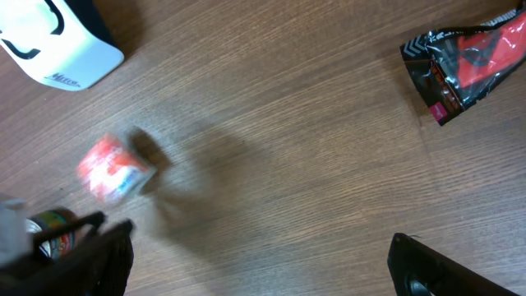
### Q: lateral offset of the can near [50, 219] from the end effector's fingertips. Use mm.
About 278 millimeters left, I think.

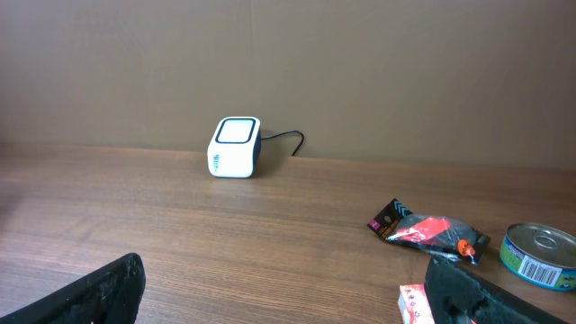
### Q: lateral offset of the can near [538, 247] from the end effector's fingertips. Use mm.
About 283 millimeters right, I think.

